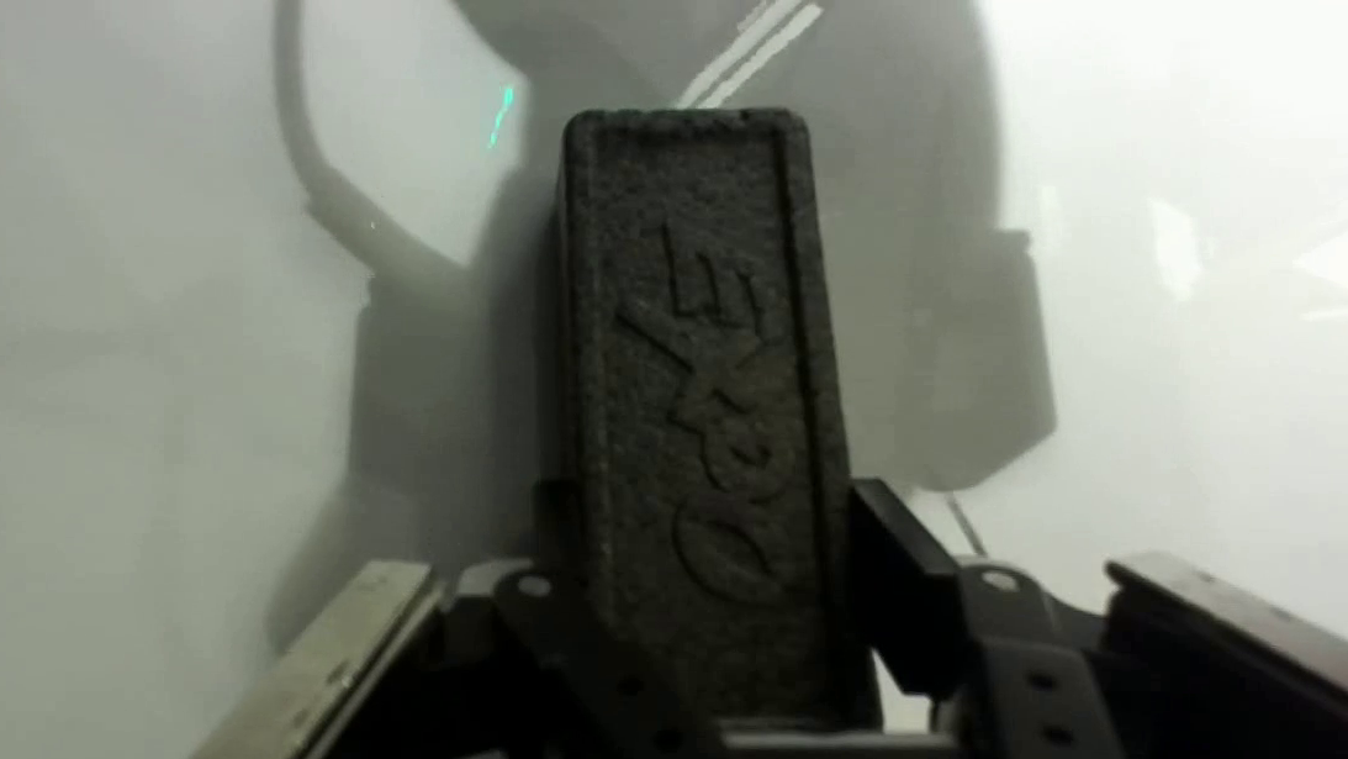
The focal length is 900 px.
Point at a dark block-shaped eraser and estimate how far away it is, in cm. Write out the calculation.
Pixel: (703, 421)
Endpoints: (664, 112), (736, 717)
Apparent span = sqrt((736 - 664)**2 + (717 - 112)**2) = 609 px
Physical span ~ 11.2 cm
Distance from the camera = focal length * physical span / apparent span = 900 * 11.2 / 609 = 16.6 cm
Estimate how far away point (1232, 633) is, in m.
0.111
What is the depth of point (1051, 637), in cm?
11.2
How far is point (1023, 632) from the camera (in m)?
0.114
